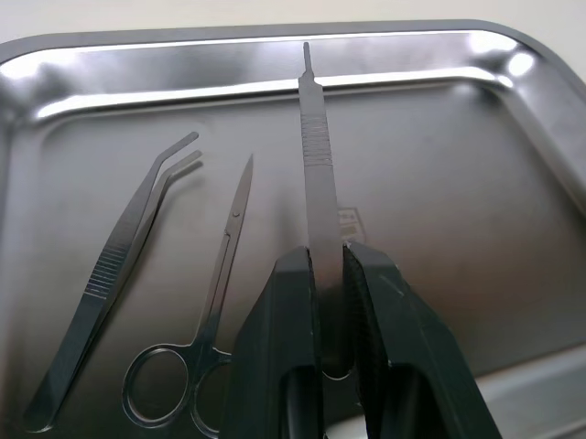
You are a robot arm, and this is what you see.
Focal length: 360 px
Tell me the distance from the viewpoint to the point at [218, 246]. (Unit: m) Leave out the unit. 0.145
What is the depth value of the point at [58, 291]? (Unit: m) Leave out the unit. 0.121
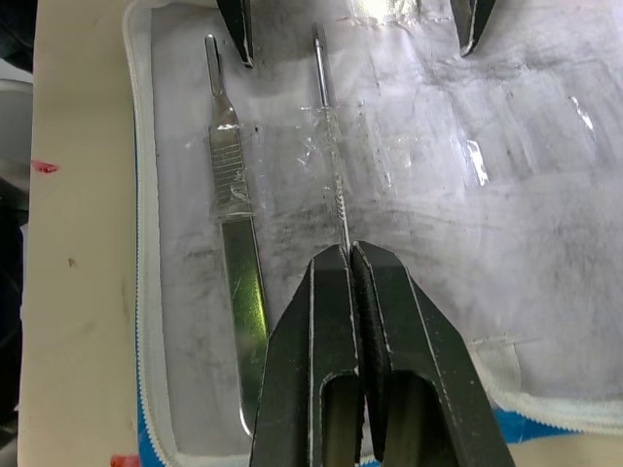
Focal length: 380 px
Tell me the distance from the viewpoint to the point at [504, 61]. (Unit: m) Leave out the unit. 0.122
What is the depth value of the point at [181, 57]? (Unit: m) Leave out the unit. 0.124
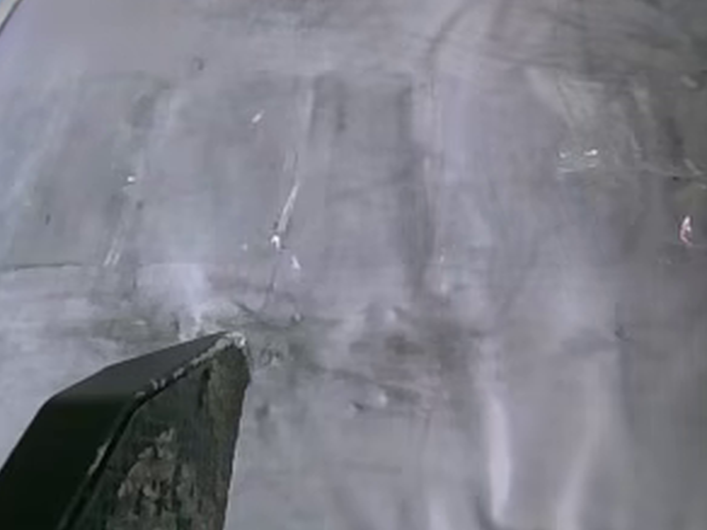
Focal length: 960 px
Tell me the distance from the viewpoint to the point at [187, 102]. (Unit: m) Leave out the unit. 0.135
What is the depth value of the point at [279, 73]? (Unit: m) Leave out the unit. 0.136
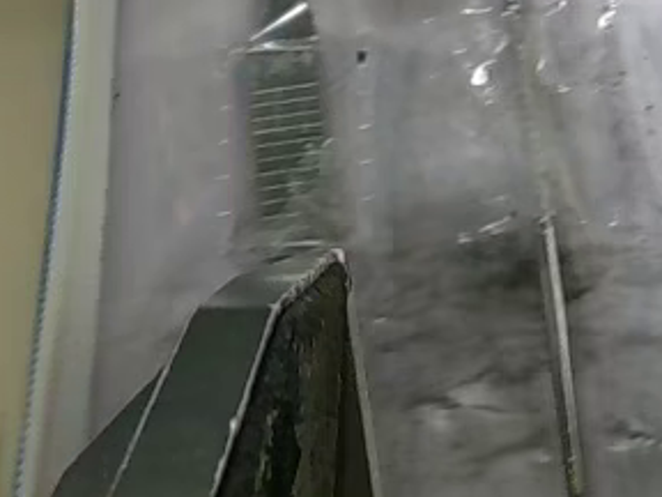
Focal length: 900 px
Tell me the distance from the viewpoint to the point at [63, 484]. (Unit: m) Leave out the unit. 0.068
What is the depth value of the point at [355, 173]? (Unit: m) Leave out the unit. 0.110
